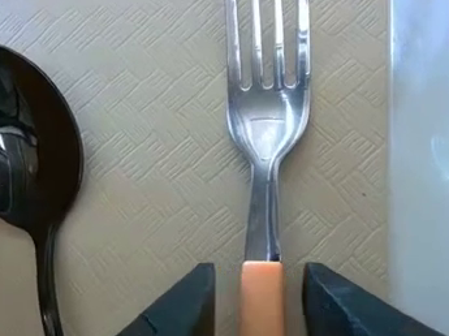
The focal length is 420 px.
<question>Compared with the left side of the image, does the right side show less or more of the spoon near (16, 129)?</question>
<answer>less</answer>
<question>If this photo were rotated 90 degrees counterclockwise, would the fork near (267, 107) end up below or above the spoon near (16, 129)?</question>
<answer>above</answer>
